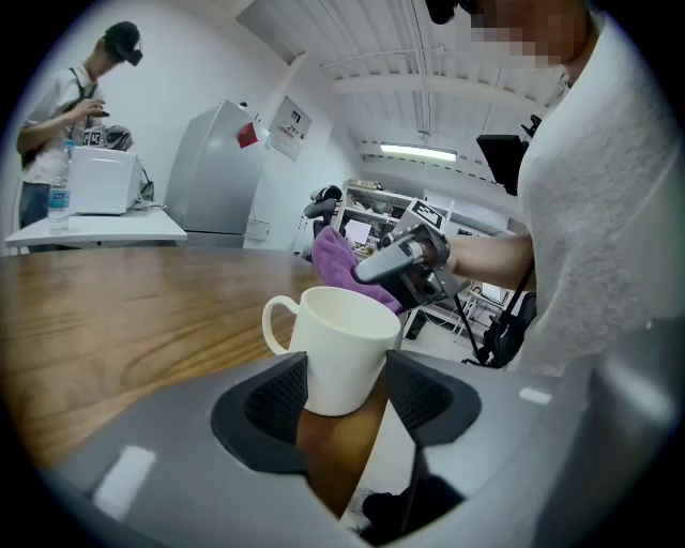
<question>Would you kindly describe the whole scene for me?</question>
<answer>In a bright room with white walls, a white mug sits between the dark jaws of a gripper beside a wooden table, and a person in a light top is using another gripper device with a purple cloth. In the background, a second person in a dark cap stands by a white table with a water bottle and a white appliance on it. A silvery refrigerator and some cluttered shelves can also be seen further back.</answer>
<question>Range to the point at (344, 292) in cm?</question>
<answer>14.6</answer>
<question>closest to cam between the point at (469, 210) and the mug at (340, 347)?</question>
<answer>mug at (340, 347)</answer>
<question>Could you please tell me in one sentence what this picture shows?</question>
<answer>A gripper is positioned around a white mug at a wooden table, while another gripper device behind it holds a purple cloth.</answer>
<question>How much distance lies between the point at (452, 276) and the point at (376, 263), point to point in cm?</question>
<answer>12.5</answer>
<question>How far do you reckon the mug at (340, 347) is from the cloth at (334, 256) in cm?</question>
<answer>10.7</answer>
